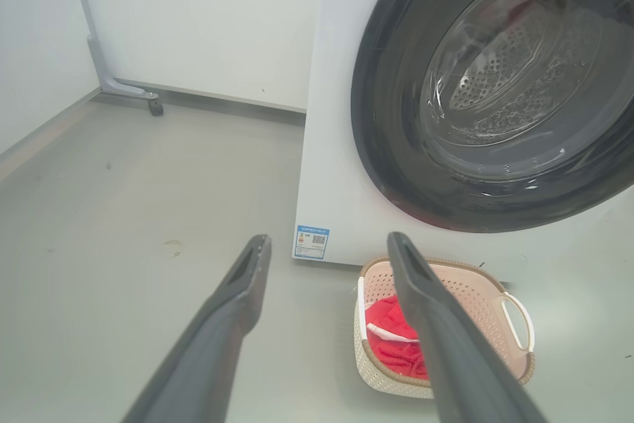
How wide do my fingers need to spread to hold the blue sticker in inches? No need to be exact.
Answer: The width of the blue sticker is 3 in.
